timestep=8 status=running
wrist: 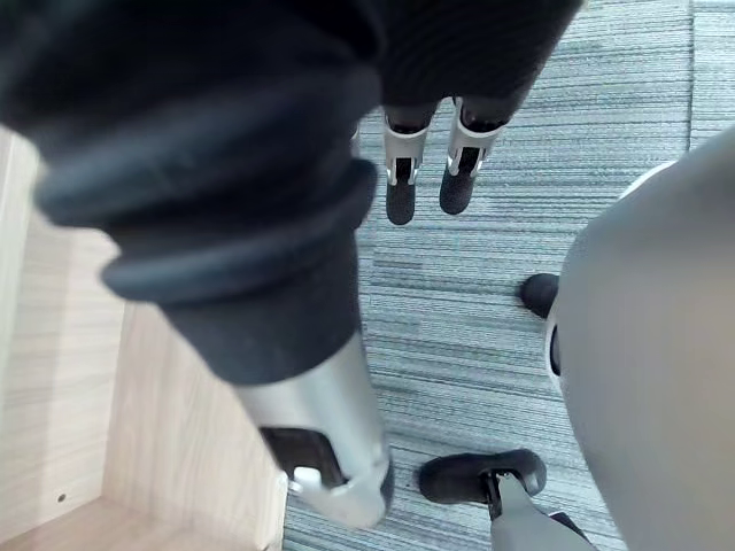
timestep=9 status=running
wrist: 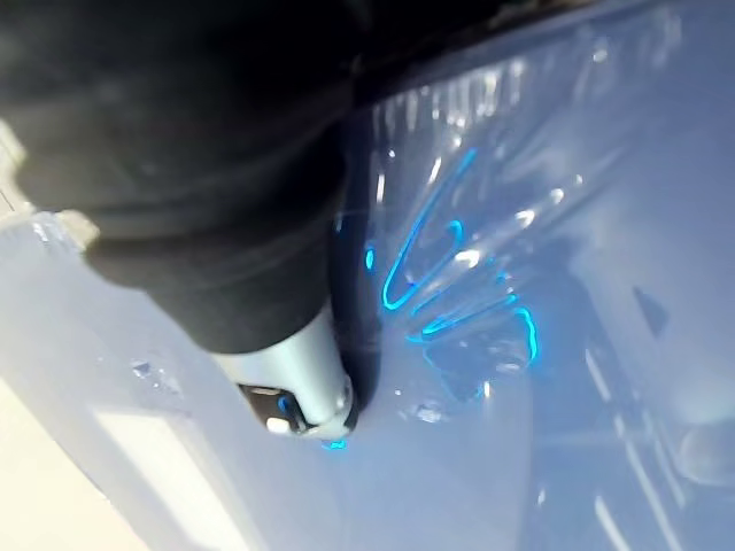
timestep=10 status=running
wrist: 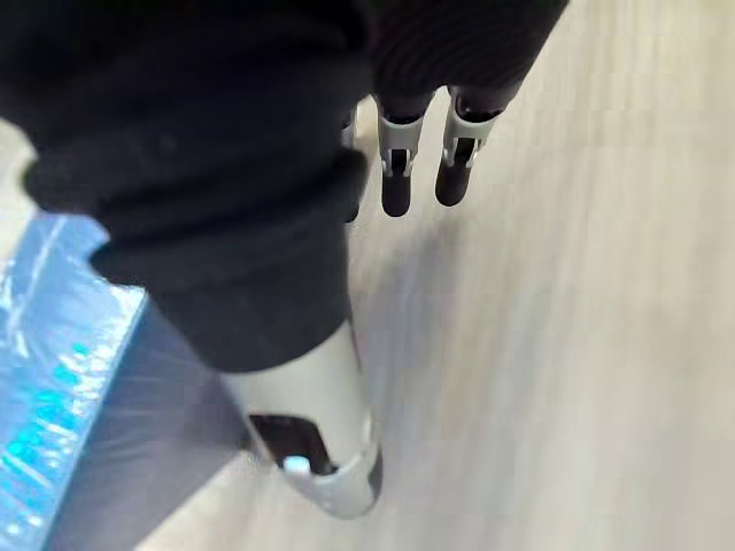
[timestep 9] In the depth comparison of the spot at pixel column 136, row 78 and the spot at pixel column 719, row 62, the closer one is the spot at pixel column 136, row 78.
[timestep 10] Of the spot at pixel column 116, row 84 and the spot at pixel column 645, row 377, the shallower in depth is the spot at pixel column 116, row 84.
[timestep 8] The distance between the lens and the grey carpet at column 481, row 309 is 57.0 centimetres.
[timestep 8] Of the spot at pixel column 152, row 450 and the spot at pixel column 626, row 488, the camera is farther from the spot at pixel column 152, row 450.
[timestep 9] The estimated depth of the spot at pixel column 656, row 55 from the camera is 13.7 centimetres.
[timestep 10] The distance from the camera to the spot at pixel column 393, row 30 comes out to 6.3 centimetres.
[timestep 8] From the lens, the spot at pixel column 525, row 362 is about 54.7 centimetres away.
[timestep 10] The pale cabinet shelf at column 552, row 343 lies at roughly 13.9 centimetres from the camera.
